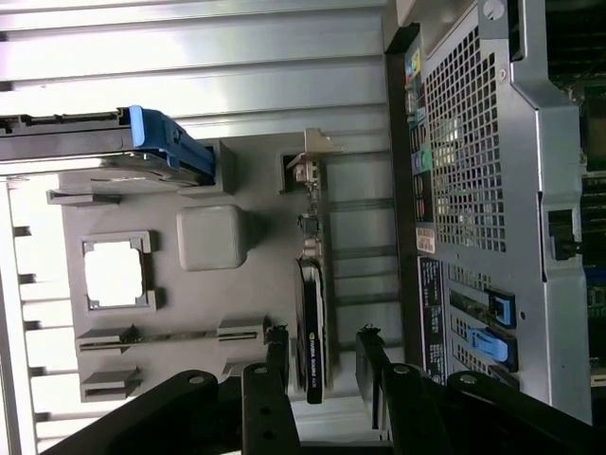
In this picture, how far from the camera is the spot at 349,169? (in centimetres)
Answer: The camera is 30.7 cm from the spot at 349,169.
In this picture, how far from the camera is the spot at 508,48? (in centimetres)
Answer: The camera is 15.6 cm from the spot at 508,48.
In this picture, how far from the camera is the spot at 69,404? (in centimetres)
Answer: The camera is 31.8 cm from the spot at 69,404.
